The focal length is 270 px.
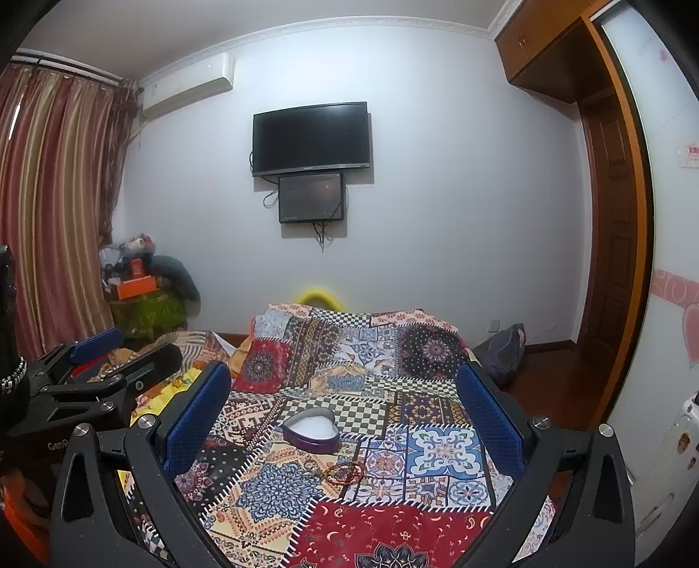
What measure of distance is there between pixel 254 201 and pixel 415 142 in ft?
3.575

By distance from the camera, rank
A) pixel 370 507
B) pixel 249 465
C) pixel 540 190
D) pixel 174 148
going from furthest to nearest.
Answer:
pixel 174 148 → pixel 540 190 → pixel 249 465 → pixel 370 507

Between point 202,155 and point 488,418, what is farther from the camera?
point 202,155

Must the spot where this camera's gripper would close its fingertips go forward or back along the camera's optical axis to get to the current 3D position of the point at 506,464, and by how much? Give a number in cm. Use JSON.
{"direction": "back", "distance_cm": 6.5}

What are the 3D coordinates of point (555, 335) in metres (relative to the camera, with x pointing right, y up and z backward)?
(1.728, -0.376, -1.638)

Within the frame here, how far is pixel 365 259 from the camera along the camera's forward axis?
1.660 metres

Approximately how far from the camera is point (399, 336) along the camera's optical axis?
94.1cm

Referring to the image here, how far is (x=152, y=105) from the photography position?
1369 mm

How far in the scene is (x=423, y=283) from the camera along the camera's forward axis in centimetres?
166.0

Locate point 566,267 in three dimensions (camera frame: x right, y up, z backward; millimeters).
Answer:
(1697, 164, -1501)

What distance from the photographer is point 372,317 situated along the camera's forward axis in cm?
106.3

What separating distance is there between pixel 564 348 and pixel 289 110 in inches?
105.85

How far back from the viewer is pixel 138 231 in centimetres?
175.1

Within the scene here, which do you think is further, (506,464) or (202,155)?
(202,155)

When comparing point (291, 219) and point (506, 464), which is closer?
point (506, 464)

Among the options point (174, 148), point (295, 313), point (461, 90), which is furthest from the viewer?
point (174, 148)

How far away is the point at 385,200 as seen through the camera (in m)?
1.557

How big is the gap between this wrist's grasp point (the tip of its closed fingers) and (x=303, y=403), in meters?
0.451

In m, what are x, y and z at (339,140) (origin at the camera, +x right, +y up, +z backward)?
(-0.011, 0.879, -1.427)

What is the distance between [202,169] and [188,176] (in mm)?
134

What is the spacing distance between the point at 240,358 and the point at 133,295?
3.557ft

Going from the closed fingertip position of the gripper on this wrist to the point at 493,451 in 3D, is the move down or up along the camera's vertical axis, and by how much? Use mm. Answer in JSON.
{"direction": "down", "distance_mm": 23}

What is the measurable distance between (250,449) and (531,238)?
1940mm

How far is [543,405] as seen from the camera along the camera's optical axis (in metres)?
1.155

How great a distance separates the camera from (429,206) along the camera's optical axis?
1.538 meters

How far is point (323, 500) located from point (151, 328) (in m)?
1.660

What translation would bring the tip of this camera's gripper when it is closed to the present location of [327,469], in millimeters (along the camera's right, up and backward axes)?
(-22, -244, -222)
